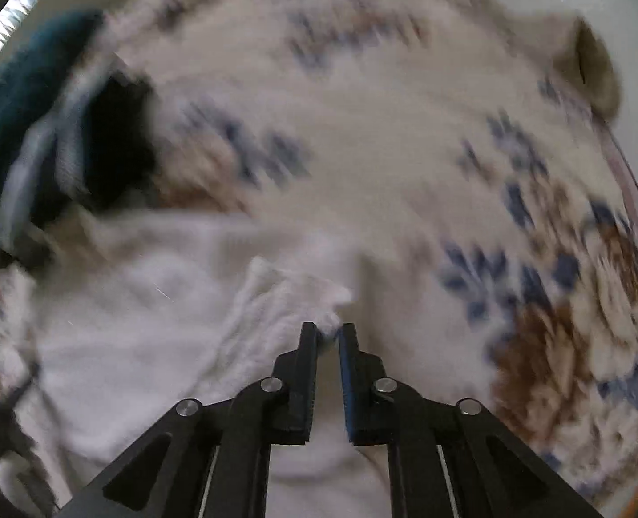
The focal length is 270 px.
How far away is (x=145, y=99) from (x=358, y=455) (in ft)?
1.58

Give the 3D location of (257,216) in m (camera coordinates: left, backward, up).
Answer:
(0.052, -0.227, 0.036)

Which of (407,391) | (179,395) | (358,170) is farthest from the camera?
(358,170)

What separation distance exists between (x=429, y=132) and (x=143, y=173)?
31.8 centimetres

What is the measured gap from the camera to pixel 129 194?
0.25 meters

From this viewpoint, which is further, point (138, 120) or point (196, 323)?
point (138, 120)

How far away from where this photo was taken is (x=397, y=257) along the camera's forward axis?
209 millimetres

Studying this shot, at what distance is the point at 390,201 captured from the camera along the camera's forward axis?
0.22m

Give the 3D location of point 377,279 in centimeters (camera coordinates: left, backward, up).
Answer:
(-4.5, -20.6, -1.6)

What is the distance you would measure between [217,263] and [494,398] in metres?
0.26

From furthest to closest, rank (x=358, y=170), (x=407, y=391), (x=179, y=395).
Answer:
(x=358, y=170)
(x=179, y=395)
(x=407, y=391)

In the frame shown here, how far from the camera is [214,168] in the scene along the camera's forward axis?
249 mm

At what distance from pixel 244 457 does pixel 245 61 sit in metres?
0.39

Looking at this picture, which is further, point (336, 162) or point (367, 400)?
point (336, 162)

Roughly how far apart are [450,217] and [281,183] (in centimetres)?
15.2

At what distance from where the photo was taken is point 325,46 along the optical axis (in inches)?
10.64

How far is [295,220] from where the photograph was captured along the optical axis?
223 millimetres

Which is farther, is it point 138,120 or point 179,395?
point 138,120

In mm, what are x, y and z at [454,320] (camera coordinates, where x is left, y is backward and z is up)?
(-108, -193, -49)

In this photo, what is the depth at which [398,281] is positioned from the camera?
205mm

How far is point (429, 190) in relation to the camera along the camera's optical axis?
0.22 m

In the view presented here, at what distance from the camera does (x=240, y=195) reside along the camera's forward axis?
0.24 metres

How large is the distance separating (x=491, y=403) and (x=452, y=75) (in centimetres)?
36.1
